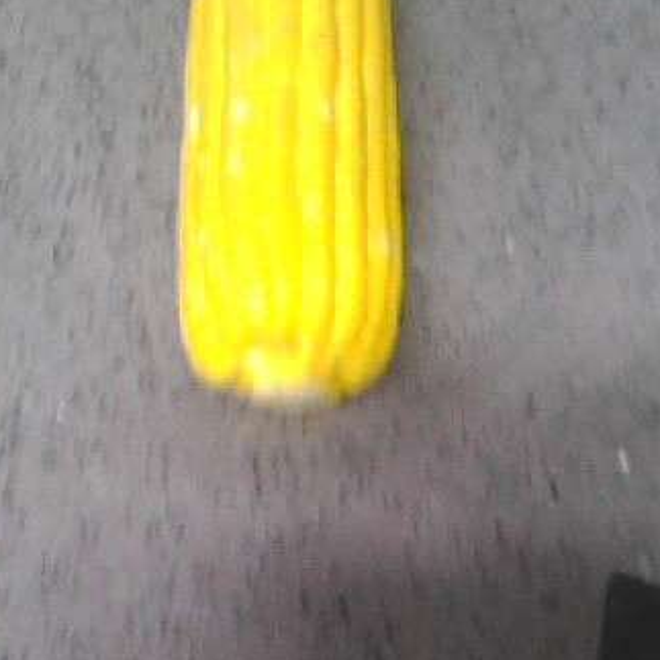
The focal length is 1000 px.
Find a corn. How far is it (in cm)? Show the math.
Position in the image: (291, 174)
Edge pixels: (180, 177), (399, 177)
Size in the image = 399 - 180 = 219 px
Actual size: about 4.9 cm
Distance from the camera = focal length * actual size / size in the image = 1000 * 4.9 / 219 = 22.4 cm
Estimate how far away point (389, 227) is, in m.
0.222
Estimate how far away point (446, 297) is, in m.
0.258
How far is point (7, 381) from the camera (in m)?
0.245
